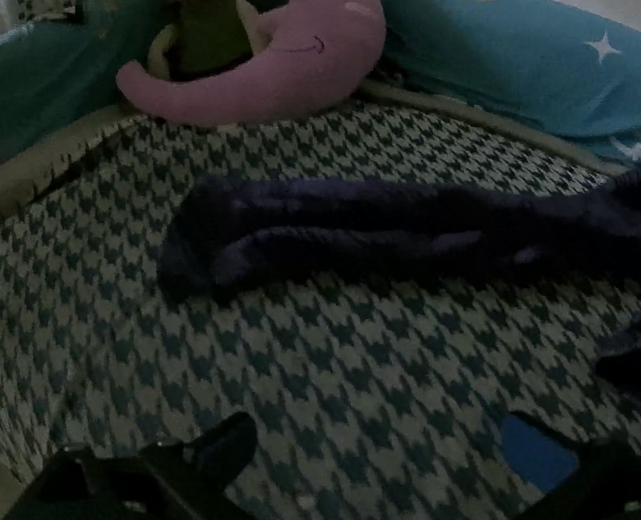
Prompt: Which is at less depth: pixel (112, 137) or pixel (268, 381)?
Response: pixel (268, 381)

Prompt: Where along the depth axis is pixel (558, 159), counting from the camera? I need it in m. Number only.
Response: 0.407

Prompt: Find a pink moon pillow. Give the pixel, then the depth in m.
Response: (284, 55), 0.394 meters

